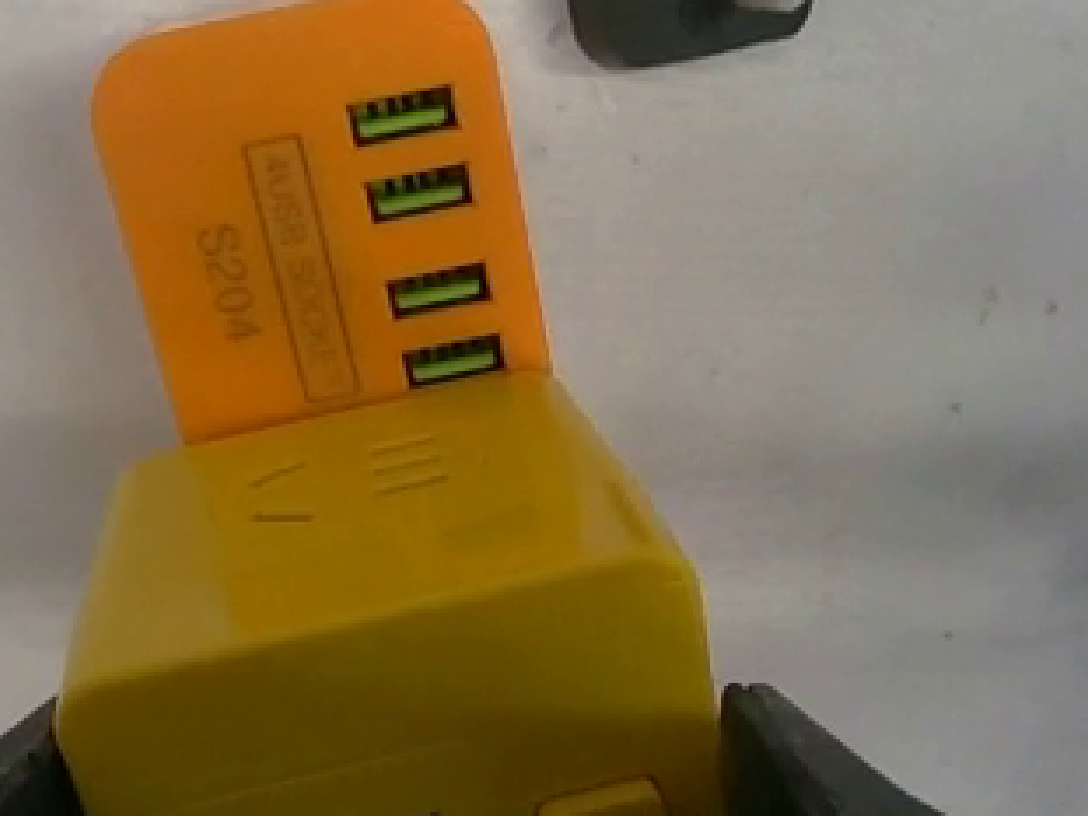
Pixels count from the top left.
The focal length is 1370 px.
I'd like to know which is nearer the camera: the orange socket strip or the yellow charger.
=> The yellow charger
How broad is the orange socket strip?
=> 1.8 inches
